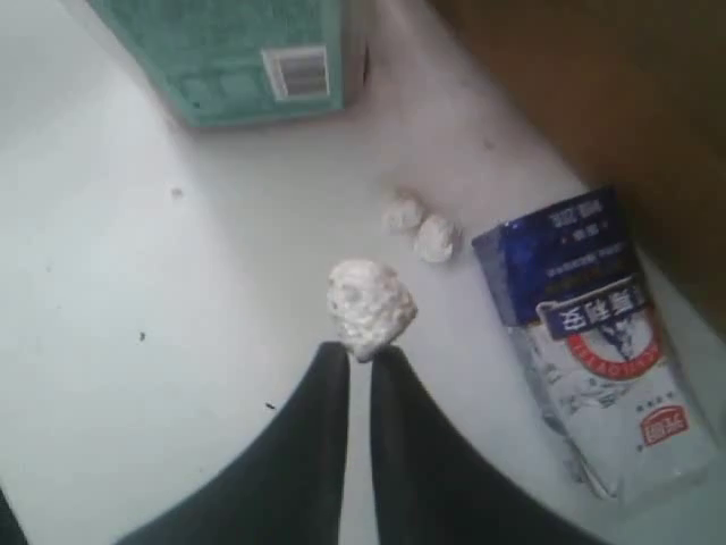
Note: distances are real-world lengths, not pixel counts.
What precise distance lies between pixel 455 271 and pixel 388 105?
8.2 cm

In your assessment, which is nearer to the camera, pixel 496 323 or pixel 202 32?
pixel 202 32

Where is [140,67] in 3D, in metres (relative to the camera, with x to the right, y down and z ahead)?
(-0.071, -0.058, 0.180)

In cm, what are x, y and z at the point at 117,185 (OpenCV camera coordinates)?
(-10.9, -2.8, 25.2)

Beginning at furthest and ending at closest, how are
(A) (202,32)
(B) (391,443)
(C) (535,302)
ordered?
(C) (535,302) → (A) (202,32) → (B) (391,443)

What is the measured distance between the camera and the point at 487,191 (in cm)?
25.1

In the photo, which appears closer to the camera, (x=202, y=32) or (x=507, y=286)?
(x=202, y=32)

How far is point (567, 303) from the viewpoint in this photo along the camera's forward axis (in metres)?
0.198

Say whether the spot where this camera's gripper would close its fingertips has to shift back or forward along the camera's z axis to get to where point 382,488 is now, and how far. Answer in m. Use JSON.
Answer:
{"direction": "back", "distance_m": 0.027}

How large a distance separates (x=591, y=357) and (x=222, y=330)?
14.7 centimetres

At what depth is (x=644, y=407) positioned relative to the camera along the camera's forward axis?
19.3 cm

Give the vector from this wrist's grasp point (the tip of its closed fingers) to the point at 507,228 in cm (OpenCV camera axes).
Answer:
(5.4, -3.9, 8.4)

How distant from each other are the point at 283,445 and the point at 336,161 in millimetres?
186

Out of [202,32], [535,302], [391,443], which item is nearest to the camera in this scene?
[391,443]

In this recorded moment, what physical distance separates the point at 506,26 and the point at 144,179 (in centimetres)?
16.6

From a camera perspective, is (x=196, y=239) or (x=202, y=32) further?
(x=196, y=239)

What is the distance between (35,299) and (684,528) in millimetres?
288

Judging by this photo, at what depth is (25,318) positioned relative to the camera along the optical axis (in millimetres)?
243

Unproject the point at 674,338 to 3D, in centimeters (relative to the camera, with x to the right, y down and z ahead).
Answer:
(13.4, 3.9, 24.2)

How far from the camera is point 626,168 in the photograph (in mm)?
209

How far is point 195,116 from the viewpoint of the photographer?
219 mm

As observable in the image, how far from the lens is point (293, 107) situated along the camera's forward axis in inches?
8.72

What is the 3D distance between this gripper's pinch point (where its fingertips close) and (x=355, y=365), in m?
0.123

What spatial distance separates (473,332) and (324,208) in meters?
0.085

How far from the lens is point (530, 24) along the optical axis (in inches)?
7.87

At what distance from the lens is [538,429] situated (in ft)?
0.773

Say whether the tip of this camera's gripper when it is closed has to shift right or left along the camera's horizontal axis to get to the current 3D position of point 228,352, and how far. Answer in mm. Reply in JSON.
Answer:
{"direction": "left", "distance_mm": 57}
